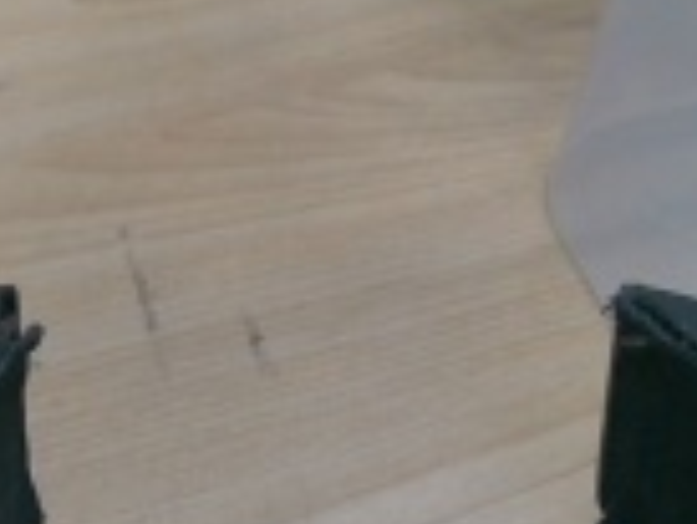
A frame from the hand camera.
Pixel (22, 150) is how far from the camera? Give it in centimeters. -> ~26.7 cm.
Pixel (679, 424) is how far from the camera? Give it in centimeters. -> ~9.4 cm.
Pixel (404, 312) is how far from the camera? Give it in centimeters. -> ~25.1 cm.
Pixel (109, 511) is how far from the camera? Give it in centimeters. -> ~21.7 cm.
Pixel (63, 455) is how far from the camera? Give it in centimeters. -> ~22.3 cm.
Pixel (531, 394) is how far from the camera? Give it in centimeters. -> ~24.2 cm.
